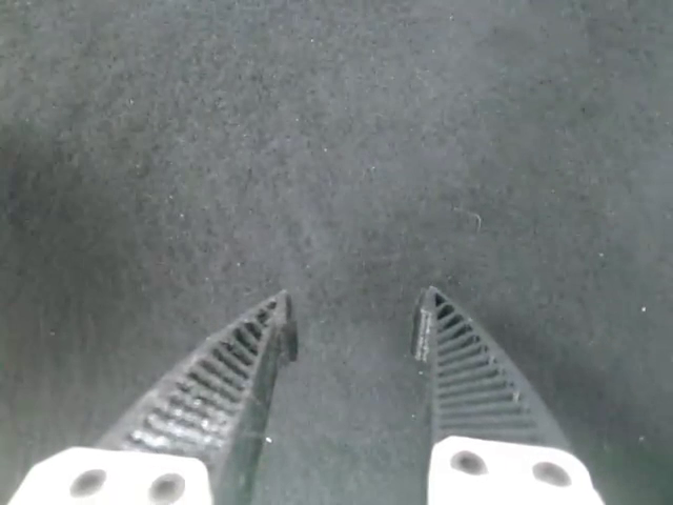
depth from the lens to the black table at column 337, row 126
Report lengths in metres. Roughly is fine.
Approximately 0.16 metres.
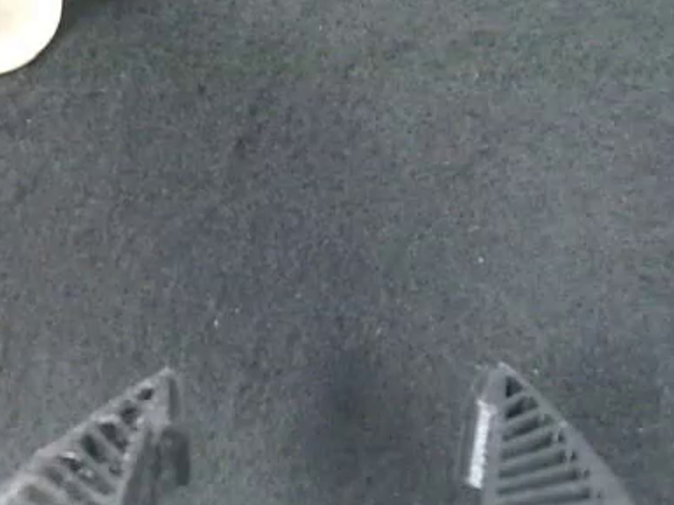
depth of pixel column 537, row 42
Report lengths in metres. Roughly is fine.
Approximately 0.19 metres.
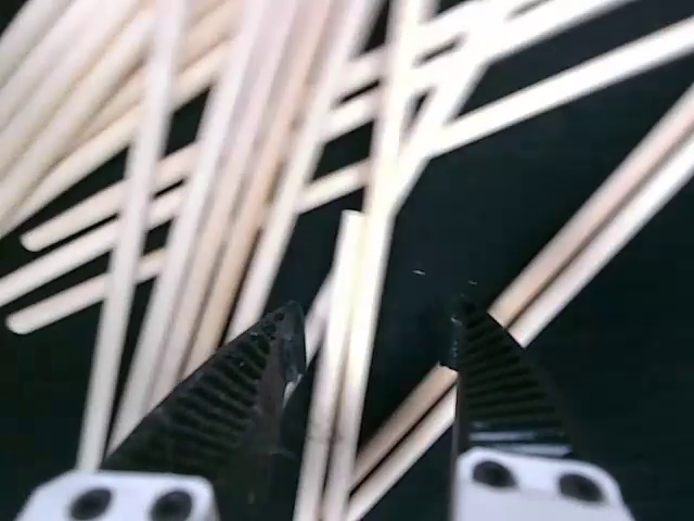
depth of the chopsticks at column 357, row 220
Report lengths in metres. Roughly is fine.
Approximately 0.12 metres.
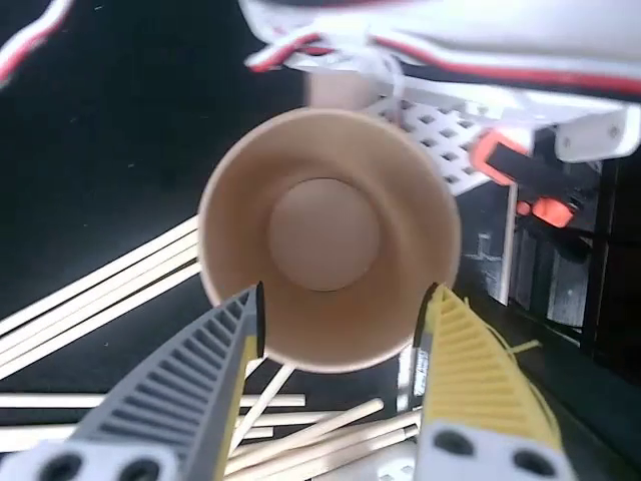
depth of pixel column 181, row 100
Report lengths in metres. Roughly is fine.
Approximately 0.22 metres.
